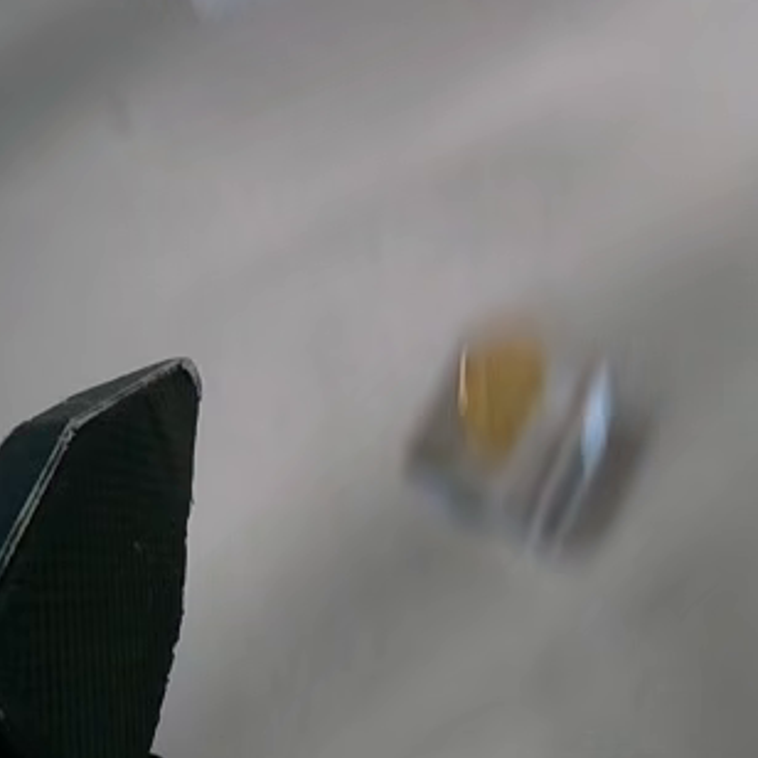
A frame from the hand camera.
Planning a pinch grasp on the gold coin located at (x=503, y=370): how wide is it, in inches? About 0.6 inches, judging by the image.
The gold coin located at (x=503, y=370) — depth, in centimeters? Its depth is about 19.0 centimeters.
